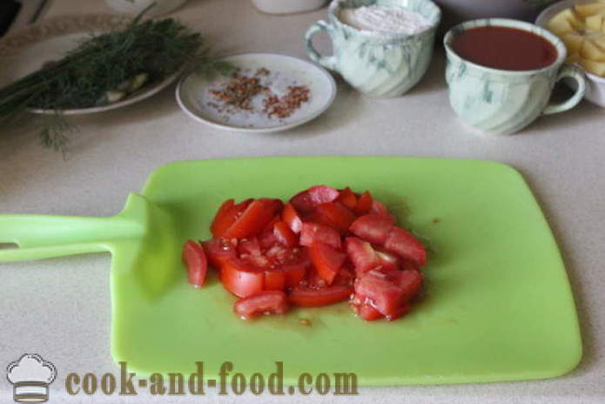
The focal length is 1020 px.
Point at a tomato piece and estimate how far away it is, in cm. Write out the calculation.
Location: (388, 289)
Endpoints: (355, 292), (420, 285)
Span in the image = sqrt((420 - 355)^2 + (292 - 285)^2) = 65 px
Physical span: about 4.2 cm
Depth = focal length * physical span / span in the image = 1020 * 4.2 / 65 = 65.9 cm
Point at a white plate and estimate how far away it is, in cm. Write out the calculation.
Location: (257, 121)
Endpoints: (178, 102), (335, 84)
Span in the image = sqrt((335 - 178)^2 + (102 - 84)^2) = 158 px
Physical span: about 13.6 cm
Depth = focal length * physical span / span in the image = 1020 * 13.6 / 158 = 87.8 cm
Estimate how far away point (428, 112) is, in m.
0.864
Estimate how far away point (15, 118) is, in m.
0.846
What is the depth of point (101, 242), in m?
0.701
